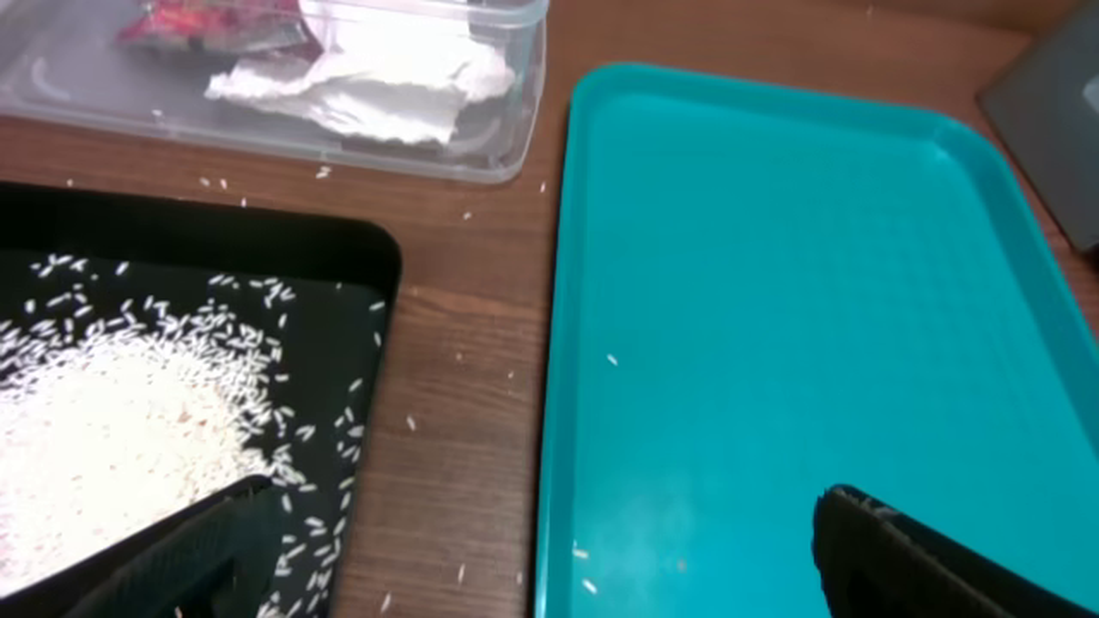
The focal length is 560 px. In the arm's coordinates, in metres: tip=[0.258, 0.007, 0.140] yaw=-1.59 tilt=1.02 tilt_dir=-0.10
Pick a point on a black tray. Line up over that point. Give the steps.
Black tray: pixel (184, 241)
Going straight down, the gripper lands at: (498, 592)
Error right in the image ≈ -0.158 m
Error up in the image ≈ 0.144 m
Image right, in the arm's axes = (cos(yaw), sin(yaw)) = (cos(-1.59), sin(-1.59)) = (-0.019, -1.000)
Image up, in the arm's axes = (-sin(yaw), cos(yaw)) = (1.000, -0.019)
Move = error right × image right + error up × image up = -0.158 × (-0.019, -1.000) + 0.144 × (1.000, -0.019) = (0.147, 0.155) m
Target = tip + move = (0.258, 0.007) + (0.147, 0.155) = (0.405, 0.162) m
Length of the move = √(0.147² + 0.155²) = 0.214 m
Lined up before the move (within 0.02 m)? 0.214 ≥ 0.02, so no
